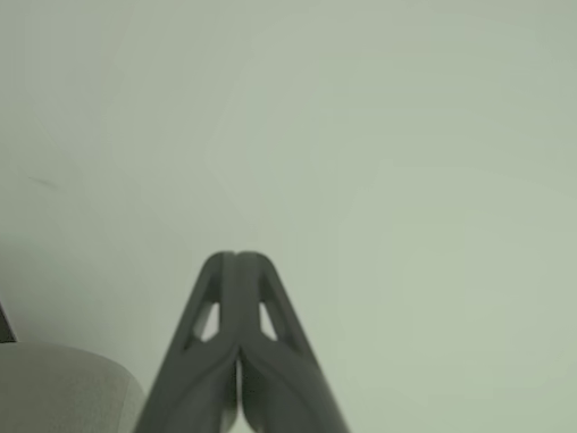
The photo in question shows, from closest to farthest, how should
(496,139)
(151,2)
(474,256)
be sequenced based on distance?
(151,2)
(496,139)
(474,256)

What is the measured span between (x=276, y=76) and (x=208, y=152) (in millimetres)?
147

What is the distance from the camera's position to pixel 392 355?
1.025 metres

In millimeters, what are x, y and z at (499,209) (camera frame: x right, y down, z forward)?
(311, -10, 850)

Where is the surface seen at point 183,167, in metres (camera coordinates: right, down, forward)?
(-0.152, -0.070, 0.795)

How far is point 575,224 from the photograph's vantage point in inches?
34.12

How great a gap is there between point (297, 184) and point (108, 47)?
0.324 metres

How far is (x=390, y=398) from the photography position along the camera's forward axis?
109.0cm

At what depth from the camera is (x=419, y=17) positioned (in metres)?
0.690

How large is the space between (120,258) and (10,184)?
0.204 metres

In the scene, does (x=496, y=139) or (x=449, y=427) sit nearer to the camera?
(x=496, y=139)

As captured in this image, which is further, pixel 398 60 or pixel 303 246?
pixel 303 246

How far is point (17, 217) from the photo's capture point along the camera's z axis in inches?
32.90

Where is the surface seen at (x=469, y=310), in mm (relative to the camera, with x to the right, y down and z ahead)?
(302, 158, 966)

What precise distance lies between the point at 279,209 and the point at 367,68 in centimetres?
24.5

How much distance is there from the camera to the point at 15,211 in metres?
0.828

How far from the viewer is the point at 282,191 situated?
2.709ft

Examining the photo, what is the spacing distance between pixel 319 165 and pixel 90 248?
387 millimetres

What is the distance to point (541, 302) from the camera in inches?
37.75

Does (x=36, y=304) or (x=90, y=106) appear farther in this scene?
(x=36, y=304)

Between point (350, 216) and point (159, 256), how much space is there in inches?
12.13

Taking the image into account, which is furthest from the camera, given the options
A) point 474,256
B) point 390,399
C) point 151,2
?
point 390,399

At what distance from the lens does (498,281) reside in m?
0.929
